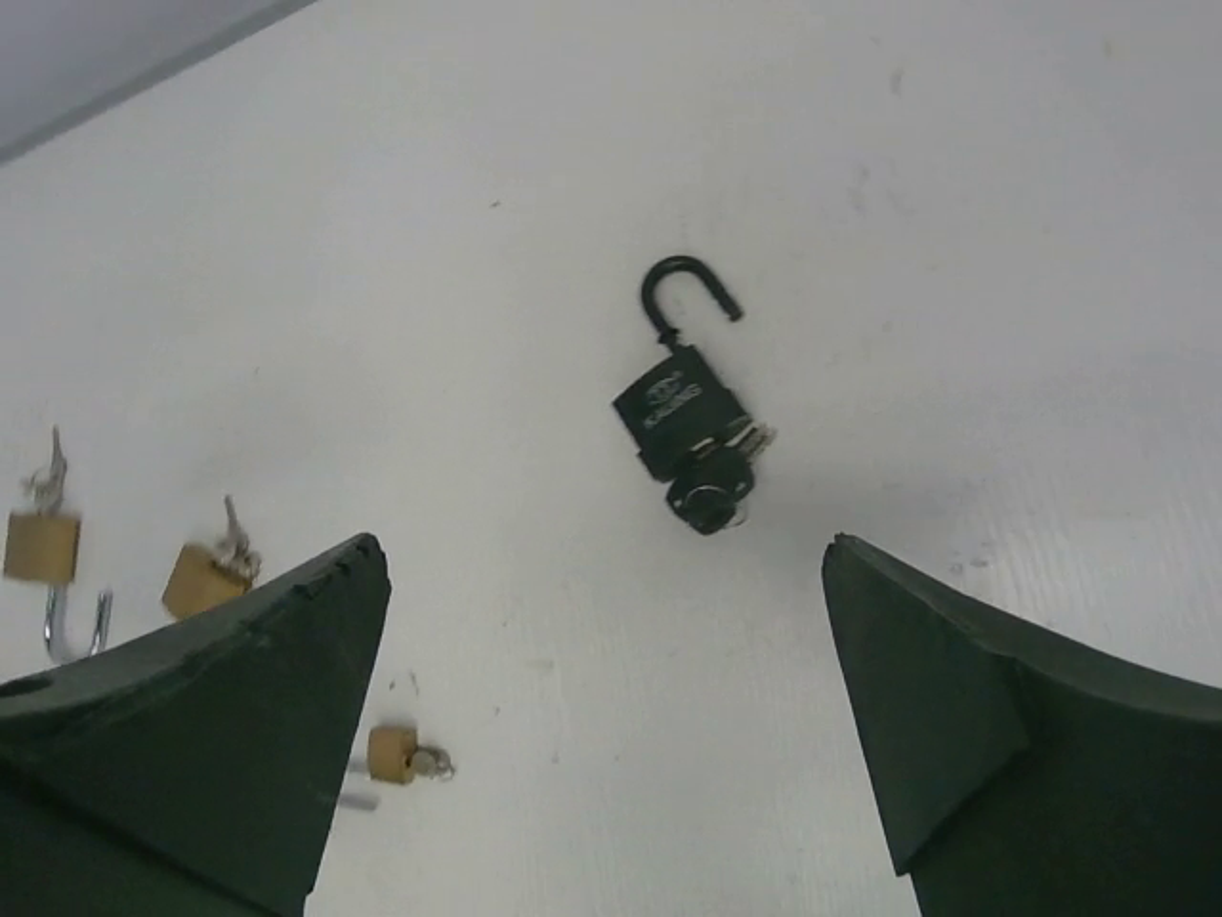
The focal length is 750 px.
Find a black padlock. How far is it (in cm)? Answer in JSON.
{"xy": [697, 438], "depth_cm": 35.8}
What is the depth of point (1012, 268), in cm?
34.0
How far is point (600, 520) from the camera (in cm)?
40.4
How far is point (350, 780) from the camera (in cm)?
44.9
